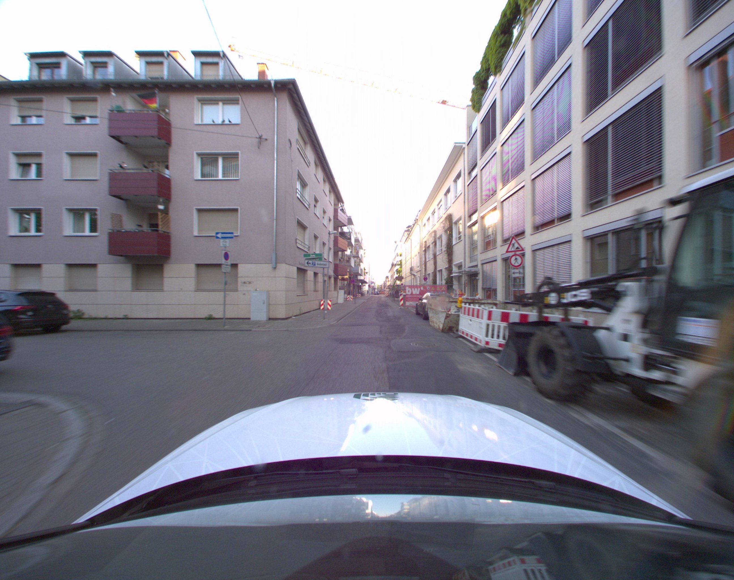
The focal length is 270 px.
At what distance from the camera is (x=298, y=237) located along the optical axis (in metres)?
16.5

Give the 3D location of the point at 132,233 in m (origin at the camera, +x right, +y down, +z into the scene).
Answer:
(-11.23, -2.53, 12.87)

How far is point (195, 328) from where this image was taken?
1129 cm

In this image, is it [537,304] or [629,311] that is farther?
[537,304]

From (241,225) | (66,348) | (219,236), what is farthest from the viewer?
(241,225)

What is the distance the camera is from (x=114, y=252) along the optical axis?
12823 millimetres

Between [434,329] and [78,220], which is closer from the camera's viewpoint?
[434,329]

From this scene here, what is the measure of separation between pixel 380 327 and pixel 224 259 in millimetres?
7095

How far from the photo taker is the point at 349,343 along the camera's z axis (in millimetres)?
7825

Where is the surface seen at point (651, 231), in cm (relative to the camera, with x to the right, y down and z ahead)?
(279, -56, 274)

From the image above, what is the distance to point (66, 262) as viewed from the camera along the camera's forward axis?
1373 centimetres

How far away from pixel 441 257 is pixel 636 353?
93.8ft

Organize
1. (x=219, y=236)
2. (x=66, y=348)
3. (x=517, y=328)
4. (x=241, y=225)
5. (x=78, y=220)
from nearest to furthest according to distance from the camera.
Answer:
(x=517, y=328) < (x=66, y=348) < (x=219, y=236) < (x=241, y=225) < (x=78, y=220)

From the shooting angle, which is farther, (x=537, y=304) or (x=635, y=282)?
(x=537, y=304)

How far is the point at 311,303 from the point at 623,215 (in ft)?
65.6

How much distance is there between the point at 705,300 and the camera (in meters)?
2.40

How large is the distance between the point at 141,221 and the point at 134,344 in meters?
9.89

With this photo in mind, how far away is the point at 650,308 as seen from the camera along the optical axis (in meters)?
2.89

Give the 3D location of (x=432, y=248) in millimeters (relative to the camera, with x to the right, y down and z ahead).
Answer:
(8045, -5261, 36778)

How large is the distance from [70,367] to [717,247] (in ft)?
32.8

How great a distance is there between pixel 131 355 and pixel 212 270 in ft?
26.1

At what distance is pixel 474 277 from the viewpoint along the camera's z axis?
20.4 m

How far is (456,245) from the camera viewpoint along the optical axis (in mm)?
24854
